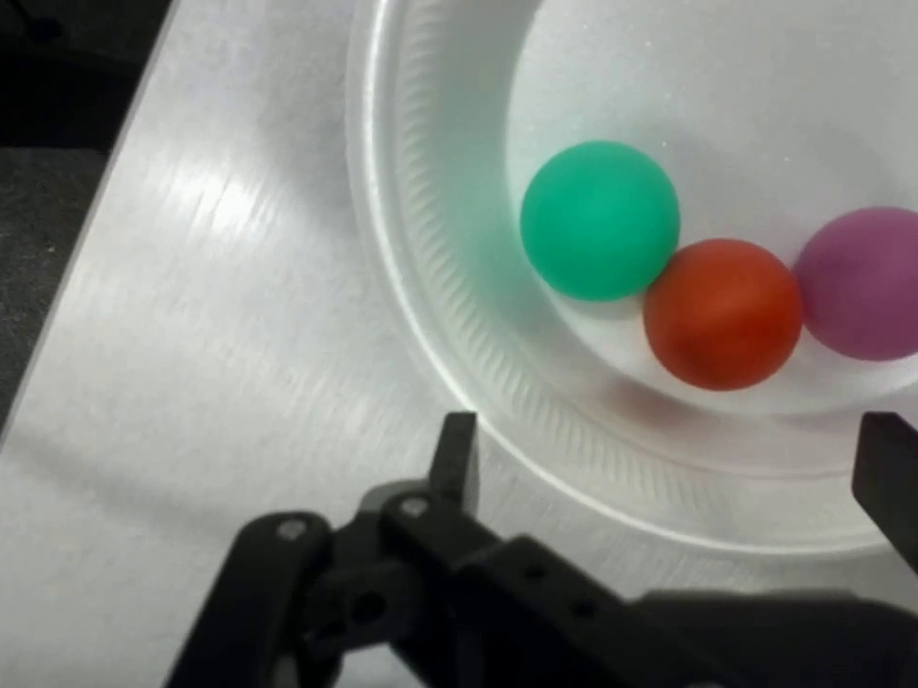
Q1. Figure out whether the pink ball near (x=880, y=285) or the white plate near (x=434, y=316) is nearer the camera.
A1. Pretty sure it's the pink ball.

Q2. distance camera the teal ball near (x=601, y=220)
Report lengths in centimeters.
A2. Approximately 16.7cm.

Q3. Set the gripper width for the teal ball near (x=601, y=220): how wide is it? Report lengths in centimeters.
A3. Something like 4.1cm.

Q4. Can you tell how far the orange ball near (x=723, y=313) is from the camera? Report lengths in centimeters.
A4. The orange ball near (x=723, y=313) sits about 16.6cm away.

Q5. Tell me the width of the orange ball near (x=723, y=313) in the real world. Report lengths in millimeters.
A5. 37mm or so.

